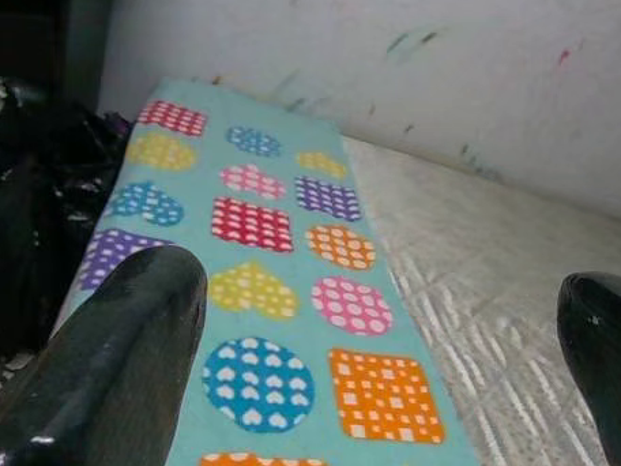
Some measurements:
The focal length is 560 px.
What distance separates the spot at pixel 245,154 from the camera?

112.3 centimetres

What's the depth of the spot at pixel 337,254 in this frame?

92.0 centimetres

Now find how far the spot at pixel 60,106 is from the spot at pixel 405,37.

82.5 centimetres

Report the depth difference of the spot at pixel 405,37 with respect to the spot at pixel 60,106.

34.7 centimetres

